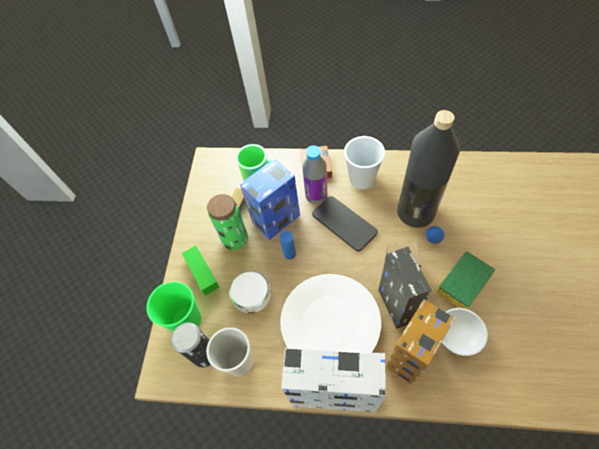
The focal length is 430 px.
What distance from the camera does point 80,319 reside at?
1819 mm

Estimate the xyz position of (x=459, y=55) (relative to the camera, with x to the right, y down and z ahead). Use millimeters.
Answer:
(898, -953, 2442)

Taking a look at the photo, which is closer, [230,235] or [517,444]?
[230,235]

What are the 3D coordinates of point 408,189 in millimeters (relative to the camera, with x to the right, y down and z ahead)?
(226, -72, 900)

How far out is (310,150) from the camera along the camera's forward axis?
36.18 inches

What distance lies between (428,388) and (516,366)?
17.5cm

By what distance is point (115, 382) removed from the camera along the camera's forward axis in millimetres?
1681

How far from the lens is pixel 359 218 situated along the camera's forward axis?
100.7 cm

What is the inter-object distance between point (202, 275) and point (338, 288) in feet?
0.967

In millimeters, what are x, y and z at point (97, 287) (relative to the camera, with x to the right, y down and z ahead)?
(-876, 275, 1887)

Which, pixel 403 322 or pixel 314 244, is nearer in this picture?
pixel 403 322

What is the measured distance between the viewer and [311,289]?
3.036 ft

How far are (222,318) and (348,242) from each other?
1.052 ft

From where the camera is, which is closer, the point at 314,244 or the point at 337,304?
the point at 337,304

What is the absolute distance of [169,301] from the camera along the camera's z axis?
89.5 cm

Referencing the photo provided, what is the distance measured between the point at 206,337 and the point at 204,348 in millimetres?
21

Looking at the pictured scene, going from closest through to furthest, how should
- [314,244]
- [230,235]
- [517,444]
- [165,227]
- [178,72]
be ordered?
[230,235], [314,244], [517,444], [165,227], [178,72]

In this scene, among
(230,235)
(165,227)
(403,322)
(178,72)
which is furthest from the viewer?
(178,72)

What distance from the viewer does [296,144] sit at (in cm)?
220.4

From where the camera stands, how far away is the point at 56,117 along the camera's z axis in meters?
2.425

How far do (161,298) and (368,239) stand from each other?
18.08 inches

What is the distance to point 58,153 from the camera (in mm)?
2291

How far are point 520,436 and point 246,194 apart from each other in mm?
1313
